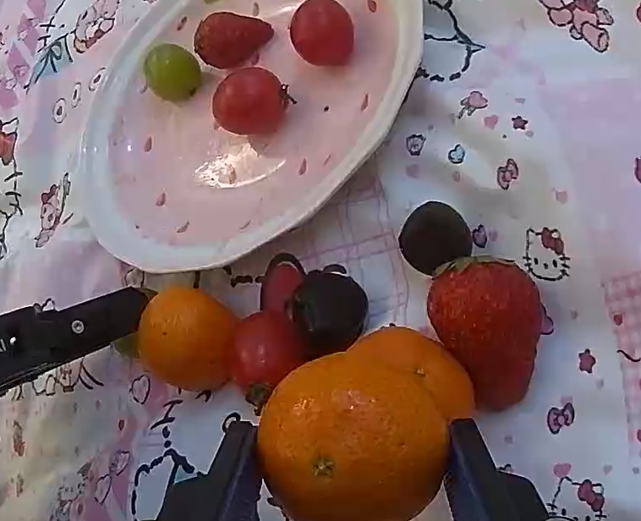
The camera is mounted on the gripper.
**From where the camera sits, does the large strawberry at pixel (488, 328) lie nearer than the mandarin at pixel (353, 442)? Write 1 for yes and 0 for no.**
0

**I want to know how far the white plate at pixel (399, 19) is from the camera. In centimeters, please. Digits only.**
20.5

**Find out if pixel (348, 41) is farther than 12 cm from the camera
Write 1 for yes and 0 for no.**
1

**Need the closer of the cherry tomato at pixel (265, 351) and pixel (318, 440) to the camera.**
pixel (318, 440)

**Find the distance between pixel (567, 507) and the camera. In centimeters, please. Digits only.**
12.3

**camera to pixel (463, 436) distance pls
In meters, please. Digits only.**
0.102

